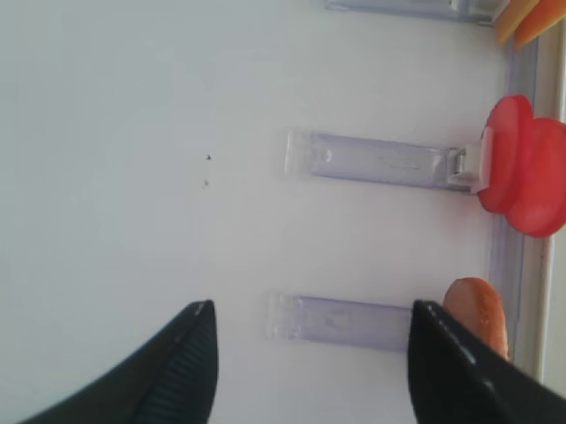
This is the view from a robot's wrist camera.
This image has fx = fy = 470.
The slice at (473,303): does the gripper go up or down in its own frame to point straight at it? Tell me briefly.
The gripper should go down.
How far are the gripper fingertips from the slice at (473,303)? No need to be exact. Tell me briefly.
It measures 8 inches.
